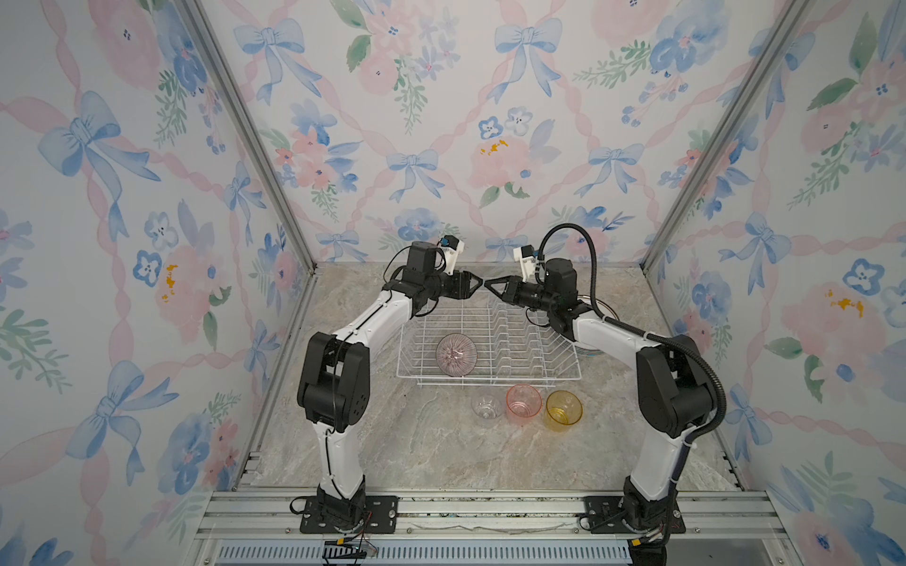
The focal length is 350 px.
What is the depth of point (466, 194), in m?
1.06
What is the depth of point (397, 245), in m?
1.20
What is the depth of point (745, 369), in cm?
83.5
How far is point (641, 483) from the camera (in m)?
0.64
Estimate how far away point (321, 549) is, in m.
0.72
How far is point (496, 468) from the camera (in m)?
0.82
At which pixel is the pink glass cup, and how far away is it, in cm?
(523, 405), 90.6 cm
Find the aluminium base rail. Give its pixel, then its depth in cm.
(433, 529), 74.2 cm
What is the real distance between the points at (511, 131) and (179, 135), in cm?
72.8
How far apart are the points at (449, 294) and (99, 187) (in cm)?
61.9
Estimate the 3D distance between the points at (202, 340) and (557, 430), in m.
0.82
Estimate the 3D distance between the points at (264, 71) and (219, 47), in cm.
9.1
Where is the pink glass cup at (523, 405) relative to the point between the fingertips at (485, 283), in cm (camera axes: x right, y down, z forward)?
9.7, 31.3, 1.4
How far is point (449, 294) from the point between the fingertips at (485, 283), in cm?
10.6
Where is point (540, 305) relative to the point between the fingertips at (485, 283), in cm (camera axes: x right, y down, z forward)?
11.8, 5.6, -8.5
